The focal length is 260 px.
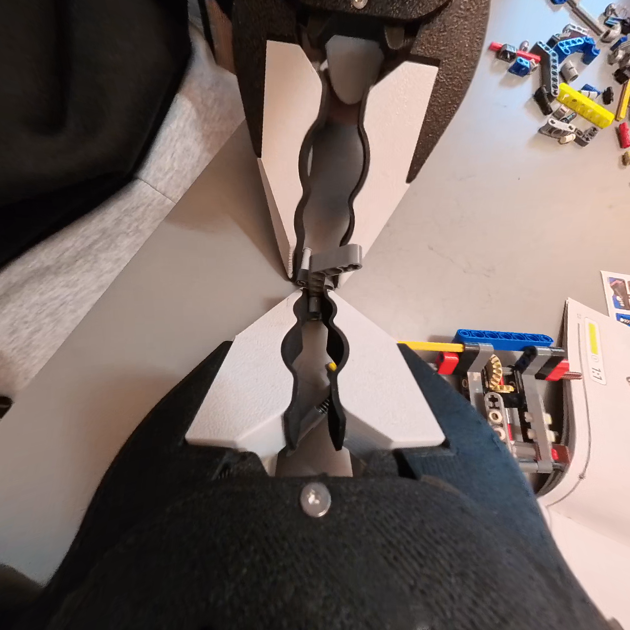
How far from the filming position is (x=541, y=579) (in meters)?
0.04

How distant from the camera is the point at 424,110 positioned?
4.28 inches

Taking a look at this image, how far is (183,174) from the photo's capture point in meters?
0.24

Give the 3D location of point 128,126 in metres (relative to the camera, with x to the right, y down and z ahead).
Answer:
(-0.133, -0.134, 0.188)

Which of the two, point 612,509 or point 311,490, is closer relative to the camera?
point 311,490

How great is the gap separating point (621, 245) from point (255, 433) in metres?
0.30

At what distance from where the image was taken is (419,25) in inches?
3.90

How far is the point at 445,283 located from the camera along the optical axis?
0.578ft

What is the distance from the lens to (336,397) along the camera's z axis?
0.243 ft

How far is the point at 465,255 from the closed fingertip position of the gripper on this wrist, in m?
0.11

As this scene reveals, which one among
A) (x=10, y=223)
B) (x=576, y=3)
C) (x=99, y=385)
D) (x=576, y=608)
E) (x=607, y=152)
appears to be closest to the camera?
(x=576, y=608)

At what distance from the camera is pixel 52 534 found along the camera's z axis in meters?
0.12

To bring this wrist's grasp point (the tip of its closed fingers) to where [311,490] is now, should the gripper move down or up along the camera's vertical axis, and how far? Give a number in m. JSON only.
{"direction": "down", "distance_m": 0.049}

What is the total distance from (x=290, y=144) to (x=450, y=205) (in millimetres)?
131

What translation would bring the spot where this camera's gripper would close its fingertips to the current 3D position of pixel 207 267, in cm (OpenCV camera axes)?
(-6.5, -1.4, 0.6)

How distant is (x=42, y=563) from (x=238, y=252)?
17.1 cm

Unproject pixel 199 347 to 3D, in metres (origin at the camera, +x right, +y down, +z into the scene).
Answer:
(-0.064, 0.018, 0.147)

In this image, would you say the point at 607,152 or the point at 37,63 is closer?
the point at 37,63

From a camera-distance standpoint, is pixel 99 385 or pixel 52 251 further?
pixel 52 251

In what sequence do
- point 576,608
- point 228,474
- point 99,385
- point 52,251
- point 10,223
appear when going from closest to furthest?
point 576,608 < point 228,474 < point 99,385 < point 10,223 < point 52,251

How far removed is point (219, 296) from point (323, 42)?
127 millimetres

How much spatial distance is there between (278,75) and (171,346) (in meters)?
0.14

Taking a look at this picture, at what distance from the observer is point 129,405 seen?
13.5 centimetres

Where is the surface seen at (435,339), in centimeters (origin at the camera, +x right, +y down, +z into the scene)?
(7.6, 1.5, 16.6)

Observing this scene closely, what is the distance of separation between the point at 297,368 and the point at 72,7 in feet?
0.91

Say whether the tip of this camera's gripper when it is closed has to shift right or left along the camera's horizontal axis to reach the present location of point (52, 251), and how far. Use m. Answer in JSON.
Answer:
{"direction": "left", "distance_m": 0.193}

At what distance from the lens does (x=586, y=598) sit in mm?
42
